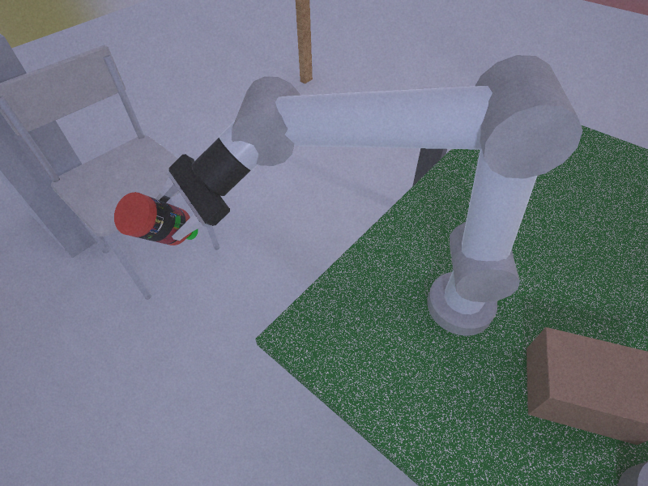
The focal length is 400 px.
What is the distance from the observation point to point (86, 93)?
4.932 ft

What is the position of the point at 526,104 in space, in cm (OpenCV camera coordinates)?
(19.5, -13.3, 38.4)

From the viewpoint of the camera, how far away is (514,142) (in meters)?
0.409

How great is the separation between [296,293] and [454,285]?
116.7cm

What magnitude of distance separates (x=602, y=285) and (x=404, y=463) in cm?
52.5

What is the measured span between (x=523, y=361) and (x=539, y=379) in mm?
71

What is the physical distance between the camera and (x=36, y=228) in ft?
6.709

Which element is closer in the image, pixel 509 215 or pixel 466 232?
pixel 509 215

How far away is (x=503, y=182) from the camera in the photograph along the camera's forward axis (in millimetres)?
472

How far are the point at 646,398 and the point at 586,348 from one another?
0.092m

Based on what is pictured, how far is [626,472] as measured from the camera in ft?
1.868

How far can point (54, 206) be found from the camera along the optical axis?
5.664 ft

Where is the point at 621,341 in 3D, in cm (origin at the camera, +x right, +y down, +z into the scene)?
(52.6, 17.4, 70.7)

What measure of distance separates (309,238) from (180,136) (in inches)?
46.97

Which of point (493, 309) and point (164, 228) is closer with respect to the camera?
point (164, 228)

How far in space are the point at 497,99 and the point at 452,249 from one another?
0.942 ft

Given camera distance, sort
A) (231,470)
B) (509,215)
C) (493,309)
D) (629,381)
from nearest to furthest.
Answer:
(509,215) < (629,381) < (493,309) < (231,470)

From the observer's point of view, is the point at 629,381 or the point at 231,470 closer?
the point at 629,381

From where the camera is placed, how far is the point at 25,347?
1.634 m

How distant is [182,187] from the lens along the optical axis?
0.623 m

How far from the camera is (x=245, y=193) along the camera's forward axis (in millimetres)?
2195

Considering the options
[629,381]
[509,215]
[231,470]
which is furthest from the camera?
[231,470]

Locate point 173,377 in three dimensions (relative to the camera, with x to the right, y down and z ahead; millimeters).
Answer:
(-581, 521, 1546)
